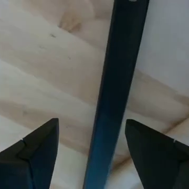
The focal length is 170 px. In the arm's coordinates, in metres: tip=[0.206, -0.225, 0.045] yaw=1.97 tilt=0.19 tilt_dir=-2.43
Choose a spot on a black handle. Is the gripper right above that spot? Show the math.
Black handle: pixel (115, 100)
Spot straight below the gripper: (92, 110)
Error right in the image ~ 0.019 m
Error up in the image ~ 0.011 m
Image right, in the arm's axes = (cos(yaw), sin(yaw)) = (cos(1.97), sin(1.97)) = (-0.389, 0.921)
Image up, in the arm's axes = (-sin(yaw), cos(yaw)) = (-0.921, -0.389)
Move = error right * image right + error up * image up = 0.019 * (-0.389, 0.921) + 0.011 * (-0.921, -0.389) = (-0.018, 0.013) m
Goal = tip + move = (0.206, -0.225) + (-0.018, 0.013) = (0.188, -0.212) m
Distance to move = sqrt((-0.018)**2 + 0.013**2) = 0.022 m
Lined up (within 0.02 m)? 0.022 >= 0.02, so no
